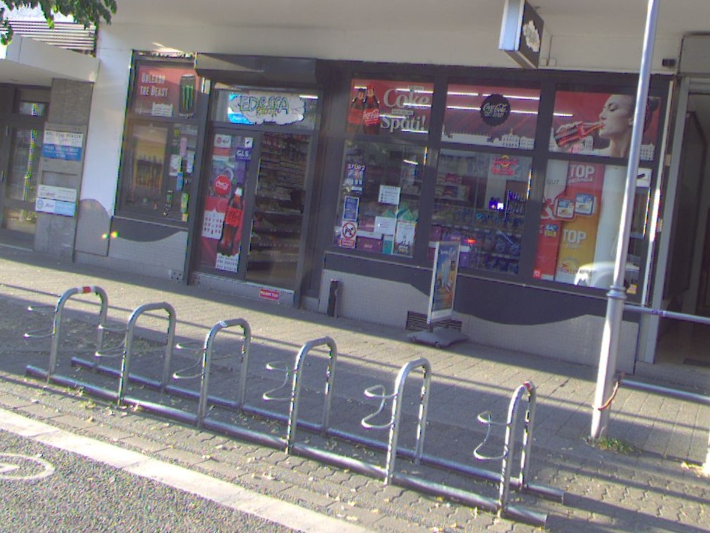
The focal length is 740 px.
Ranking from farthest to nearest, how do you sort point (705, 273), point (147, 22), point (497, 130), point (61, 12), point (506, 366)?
point (705, 273) > point (147, 22) > point (497, 130) > point (506, 366) > point (61, 12)

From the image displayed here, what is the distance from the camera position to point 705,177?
12617 millimetres

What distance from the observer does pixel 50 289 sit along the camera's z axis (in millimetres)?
9602

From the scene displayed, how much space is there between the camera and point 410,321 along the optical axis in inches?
369

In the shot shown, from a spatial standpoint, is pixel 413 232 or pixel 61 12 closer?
pixel 61 12

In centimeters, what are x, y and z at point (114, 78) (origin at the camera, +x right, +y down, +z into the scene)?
(-369, -281, 1177)

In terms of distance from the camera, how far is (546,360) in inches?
331

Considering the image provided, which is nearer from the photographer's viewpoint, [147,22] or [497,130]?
[497,130]

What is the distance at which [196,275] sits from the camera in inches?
432

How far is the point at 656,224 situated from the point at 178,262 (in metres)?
6.77

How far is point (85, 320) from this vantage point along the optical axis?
800 centimetres

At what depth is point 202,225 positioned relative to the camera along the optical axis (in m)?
11.0

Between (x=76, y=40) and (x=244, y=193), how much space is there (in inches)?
154

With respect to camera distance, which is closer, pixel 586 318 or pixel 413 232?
pixel 586 318

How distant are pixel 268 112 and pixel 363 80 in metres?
1.52

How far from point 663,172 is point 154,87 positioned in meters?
7.49

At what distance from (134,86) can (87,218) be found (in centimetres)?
211

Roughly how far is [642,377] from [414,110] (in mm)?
4143

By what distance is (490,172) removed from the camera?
1454 cm

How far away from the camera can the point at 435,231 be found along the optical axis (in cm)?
926

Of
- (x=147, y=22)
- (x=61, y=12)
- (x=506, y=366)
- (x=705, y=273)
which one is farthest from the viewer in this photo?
(x=705, y=273)

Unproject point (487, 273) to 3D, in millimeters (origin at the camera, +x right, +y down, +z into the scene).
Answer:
(1845, 91, 10072)

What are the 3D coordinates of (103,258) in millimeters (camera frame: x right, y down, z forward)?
(-3861, -140, 11938)
